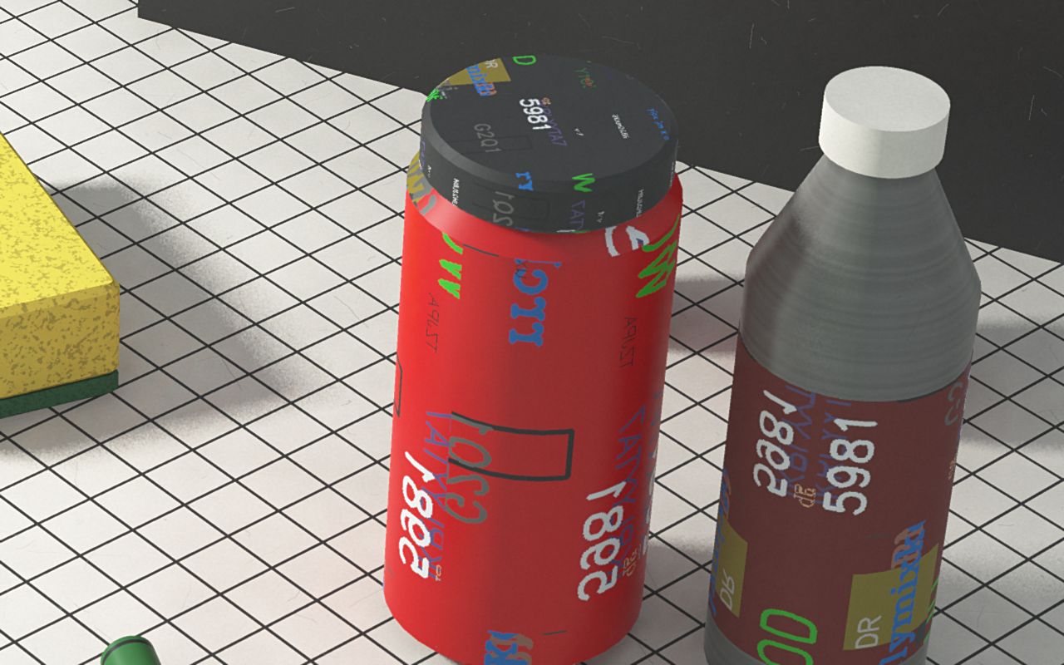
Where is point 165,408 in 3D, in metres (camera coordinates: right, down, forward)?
(-0.102, 0.021, 1.169)

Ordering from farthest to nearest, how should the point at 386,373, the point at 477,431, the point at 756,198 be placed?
1. the point at 756,198
2. the point at 386,373
3. the point at 477,431

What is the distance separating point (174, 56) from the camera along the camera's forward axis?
4.356 feet

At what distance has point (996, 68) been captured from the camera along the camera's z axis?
123.6 cm

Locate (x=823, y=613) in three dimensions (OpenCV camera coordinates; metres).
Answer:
(0.073, 0.070, 1.054)

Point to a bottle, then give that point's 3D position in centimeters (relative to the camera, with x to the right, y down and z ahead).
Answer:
(847, 396), at (7.6, 1.5, 101.7)

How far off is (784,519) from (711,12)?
263mm

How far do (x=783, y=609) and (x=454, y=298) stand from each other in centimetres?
11.9

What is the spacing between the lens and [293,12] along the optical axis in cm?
132.2

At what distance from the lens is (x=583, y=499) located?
3.436ft

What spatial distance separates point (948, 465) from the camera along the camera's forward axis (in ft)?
3.433

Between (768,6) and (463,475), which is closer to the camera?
(463,475)

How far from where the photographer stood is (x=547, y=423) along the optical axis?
103.1 centimetres

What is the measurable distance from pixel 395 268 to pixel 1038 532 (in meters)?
0.212

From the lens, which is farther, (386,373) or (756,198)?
(756,198)

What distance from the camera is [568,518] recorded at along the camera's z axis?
104.9 cm

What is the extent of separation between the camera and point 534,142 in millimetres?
1010

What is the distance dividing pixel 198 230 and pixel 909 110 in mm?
310
